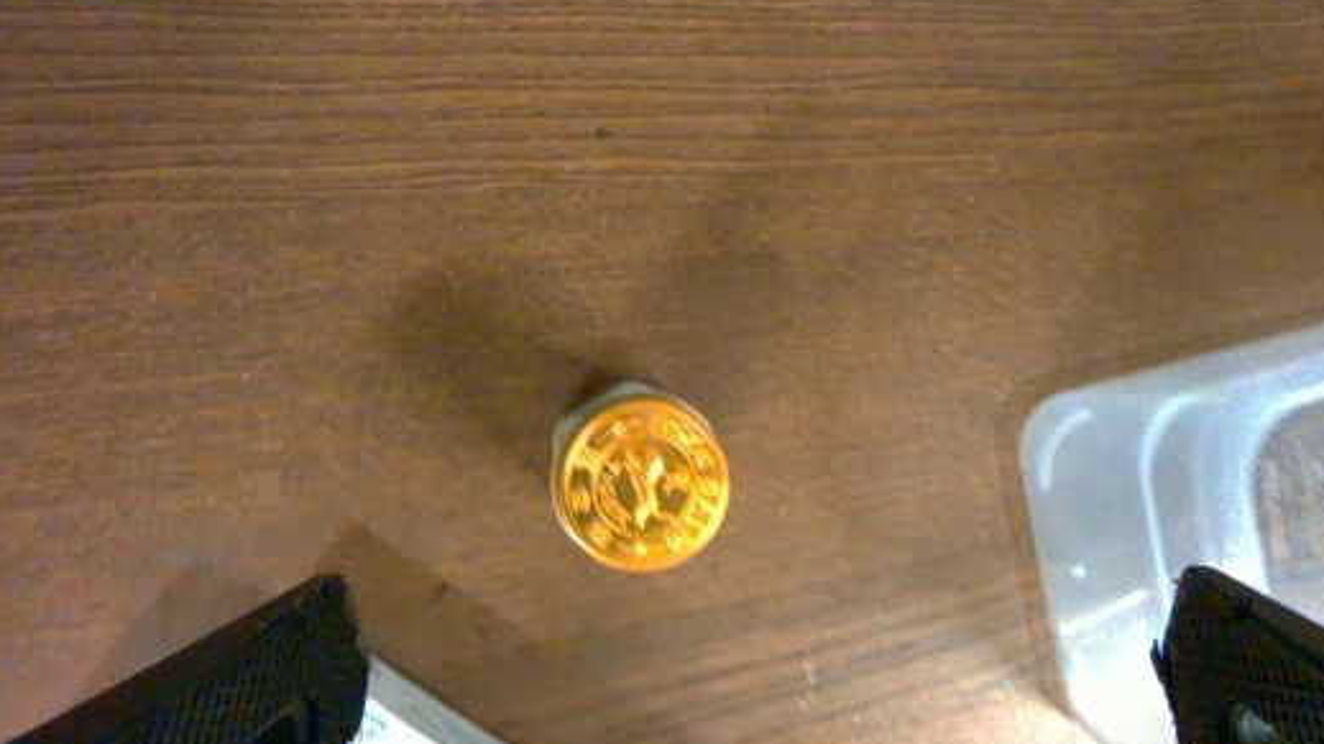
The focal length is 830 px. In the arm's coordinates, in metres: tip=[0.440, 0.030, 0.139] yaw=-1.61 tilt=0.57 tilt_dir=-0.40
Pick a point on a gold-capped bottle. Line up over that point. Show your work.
Gold-capped bottle: pixel (637, 484)
Spot straight below the gripper: (676, 501)
Error right in the picture ≈ -0.008 m
Error up in the picture ≈ 0.005 m
Picture right, in the arm's axes = (cos(yaw), sin(yaw)) = (cos(-1.61), sin(-1.61)) = (-0.039, -0.999)
Picture up, in the arm's axes = (-sin(yaw), cos(yaw)) = (0.999, -0.039)
Move = error right × picture right + error up × picture up = -0.008 × (-0.039, -0.999) + 0.005 × (0.999, -0.039) = (0.005, 0.008) m
New position = tip + move = (0.440, 0.030) + (0.005, 0.008) = (0.445, 0.038) m
Length of the move = √(0.005² + 0.008²) = 0.009 m
Lined up to begin with (within 0.02 m)? 0.009 < 0.02, so yes
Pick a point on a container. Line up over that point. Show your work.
Container: pixel (1154, 464)
Spot straight below the gripper: (676, 501)
Error right in the picture ≈ 0.167 m
Error up in the picture ≈ 0.002 m
Picture right, in the arm's axes = (cos(yaw), sin(yaw)) = (cos(-1.61), sin(-1.61)) = (-0.039, -0.999)
Picture up, in the arm's axes = (-sin(yaw), cos(yaw)) = (0.999, -0.039)
Move = error right × picture right + error up × picture up = 0.167 × (-0.039, -0.999) + 0.002 × (0.999, -0.039) = (-0.005, -0.167) m
New position = tip + move = (0.440, 0.030) + (-0.005, -0.167) = (0.435, -0.137) m
Length of the move = √((-0.005)² + (-0.167)²) = 0.167 m
Lined up to begin with (within 0.02 m)? 0.167 ≥ 0.02, so no
